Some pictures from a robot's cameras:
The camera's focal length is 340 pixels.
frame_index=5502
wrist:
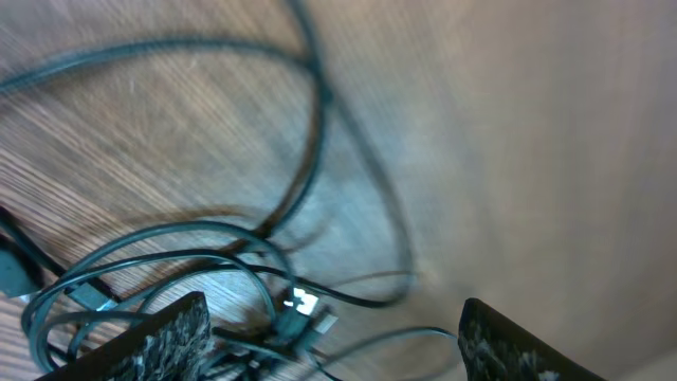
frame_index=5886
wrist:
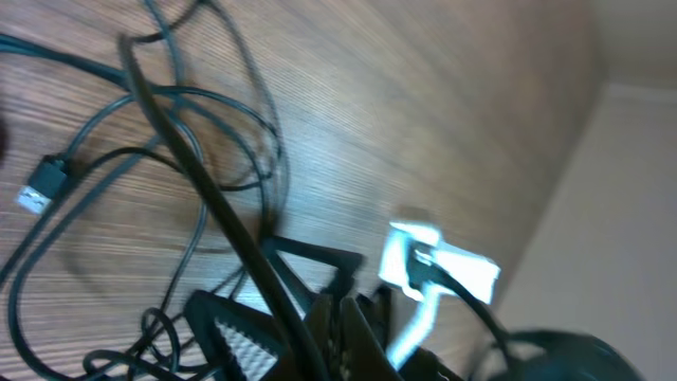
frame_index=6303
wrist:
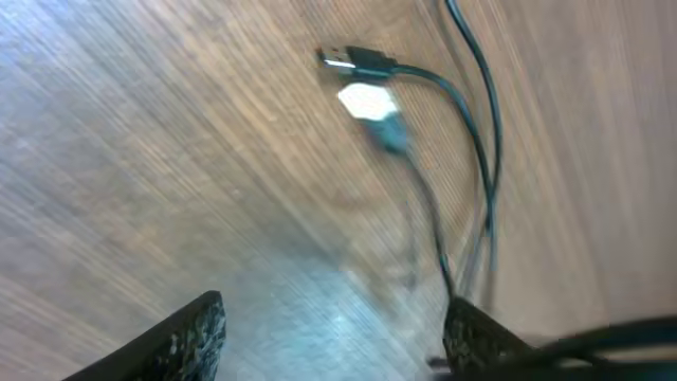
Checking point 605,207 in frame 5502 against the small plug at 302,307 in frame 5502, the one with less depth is the small plug at 302,307 in frame 5502.
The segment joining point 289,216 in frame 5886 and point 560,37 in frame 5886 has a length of four hundred seventy-nine millimetres.
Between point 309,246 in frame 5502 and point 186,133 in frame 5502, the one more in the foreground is point 186,133 in frame 5502.
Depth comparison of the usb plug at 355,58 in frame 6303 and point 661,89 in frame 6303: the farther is point 661,89 in frame 6303.
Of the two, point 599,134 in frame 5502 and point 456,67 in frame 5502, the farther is point 599,134 in frame 5502.
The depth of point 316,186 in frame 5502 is one hundred forty-eight millimetres.
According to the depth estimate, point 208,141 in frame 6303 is one hundred twenty-seven millimetres from the camera.
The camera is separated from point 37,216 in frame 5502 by one hundred twenty millimetres.
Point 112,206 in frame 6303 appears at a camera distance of one hundred sixteen millimetres.
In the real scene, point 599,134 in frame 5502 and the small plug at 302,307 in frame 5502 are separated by one hundred eighty-six millimetres, point to point.
